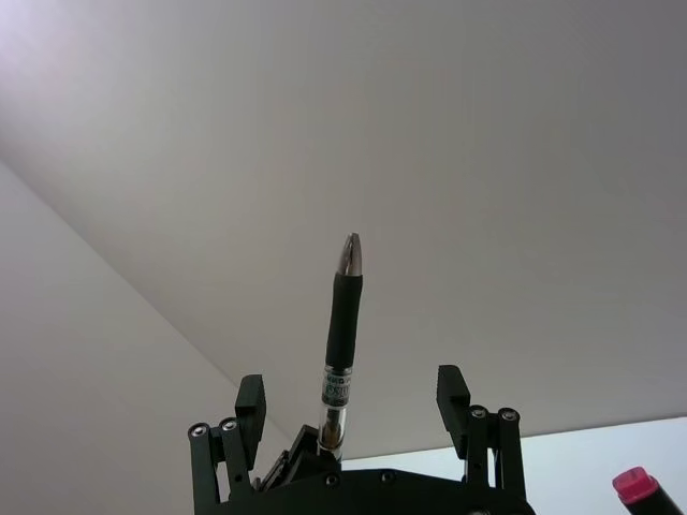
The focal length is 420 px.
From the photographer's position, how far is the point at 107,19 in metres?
0.40

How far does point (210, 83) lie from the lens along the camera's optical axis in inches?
14.77

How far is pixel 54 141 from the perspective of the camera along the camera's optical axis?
600 millimetres

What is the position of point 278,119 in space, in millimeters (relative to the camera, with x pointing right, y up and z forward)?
(-54, 118, 360)

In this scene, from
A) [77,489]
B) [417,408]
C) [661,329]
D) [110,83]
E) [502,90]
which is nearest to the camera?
[502,90]

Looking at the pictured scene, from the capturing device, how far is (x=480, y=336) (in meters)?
0.39

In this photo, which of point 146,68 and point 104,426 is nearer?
point 146,68

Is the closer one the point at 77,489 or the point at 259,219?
the point at 259,219

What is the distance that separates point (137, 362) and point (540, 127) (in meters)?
0.76

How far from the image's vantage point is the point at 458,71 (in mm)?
260

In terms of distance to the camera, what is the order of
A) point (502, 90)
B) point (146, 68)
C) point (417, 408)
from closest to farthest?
point (502, 90) < point (146, 68) < point (417, 408)

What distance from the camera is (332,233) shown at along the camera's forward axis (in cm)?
41.1

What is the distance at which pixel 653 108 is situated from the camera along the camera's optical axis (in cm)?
22.0

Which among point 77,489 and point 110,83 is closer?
point 110,83

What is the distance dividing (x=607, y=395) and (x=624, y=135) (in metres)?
0.23

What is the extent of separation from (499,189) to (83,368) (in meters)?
0.75

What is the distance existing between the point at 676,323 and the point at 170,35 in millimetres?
453

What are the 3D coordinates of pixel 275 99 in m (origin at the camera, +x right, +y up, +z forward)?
(-0.055, 0.131, 0.348)

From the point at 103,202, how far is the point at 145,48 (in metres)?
0.32

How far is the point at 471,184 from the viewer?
11.89 inches

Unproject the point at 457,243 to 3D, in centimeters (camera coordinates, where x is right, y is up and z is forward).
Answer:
(9.3, 1.2, 34.0)

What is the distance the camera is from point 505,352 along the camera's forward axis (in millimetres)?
384

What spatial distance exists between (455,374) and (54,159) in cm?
70.0
